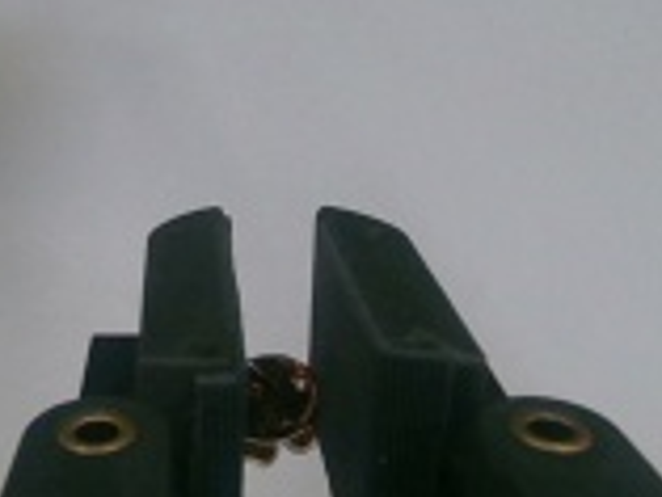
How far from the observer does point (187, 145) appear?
274 millimetres

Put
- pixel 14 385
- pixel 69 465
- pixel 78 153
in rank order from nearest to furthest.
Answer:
pixel 69 465
pixel 14 385
pixel 78 153

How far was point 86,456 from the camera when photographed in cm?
6.6

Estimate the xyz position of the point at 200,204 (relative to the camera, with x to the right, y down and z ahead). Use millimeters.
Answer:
(-38, -13, 259)

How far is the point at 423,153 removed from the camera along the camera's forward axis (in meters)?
0.286

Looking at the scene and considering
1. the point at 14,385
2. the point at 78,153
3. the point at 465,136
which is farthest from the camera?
the point at 465,136

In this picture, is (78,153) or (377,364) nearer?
(377,364)

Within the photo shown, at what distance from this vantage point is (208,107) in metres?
0.288

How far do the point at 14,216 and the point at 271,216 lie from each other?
0.237 ft

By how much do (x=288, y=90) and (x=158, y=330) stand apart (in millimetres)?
226

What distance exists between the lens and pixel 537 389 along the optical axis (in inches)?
9.16

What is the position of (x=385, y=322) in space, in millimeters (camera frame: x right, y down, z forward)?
(4, 6, 80)

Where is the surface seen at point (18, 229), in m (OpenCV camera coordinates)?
(-0.086, -0.005, 0.242)

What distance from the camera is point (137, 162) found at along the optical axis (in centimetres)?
26.7

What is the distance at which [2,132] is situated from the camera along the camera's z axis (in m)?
0.267

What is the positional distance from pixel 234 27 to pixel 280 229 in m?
0.098

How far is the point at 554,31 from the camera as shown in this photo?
1.119 feet

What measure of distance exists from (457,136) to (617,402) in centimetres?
9.8

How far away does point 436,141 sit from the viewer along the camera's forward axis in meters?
0.290

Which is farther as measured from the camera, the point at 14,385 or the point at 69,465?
the point at 14,385

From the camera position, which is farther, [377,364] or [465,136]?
[465,136]
